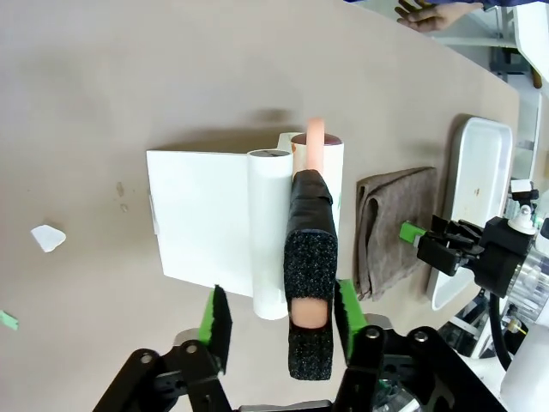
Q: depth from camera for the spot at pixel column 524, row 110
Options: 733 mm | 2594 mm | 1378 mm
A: 2594 mm
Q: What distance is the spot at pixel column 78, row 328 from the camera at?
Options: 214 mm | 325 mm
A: 214 mm
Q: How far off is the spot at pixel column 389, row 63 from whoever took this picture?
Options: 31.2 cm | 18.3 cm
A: 31.2 cm
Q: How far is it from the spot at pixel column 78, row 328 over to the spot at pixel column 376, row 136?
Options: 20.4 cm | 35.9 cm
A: 35.9 cm
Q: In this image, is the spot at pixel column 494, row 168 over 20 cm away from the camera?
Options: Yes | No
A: Yes
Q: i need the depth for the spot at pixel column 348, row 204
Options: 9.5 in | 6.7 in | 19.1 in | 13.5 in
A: 13.5 in
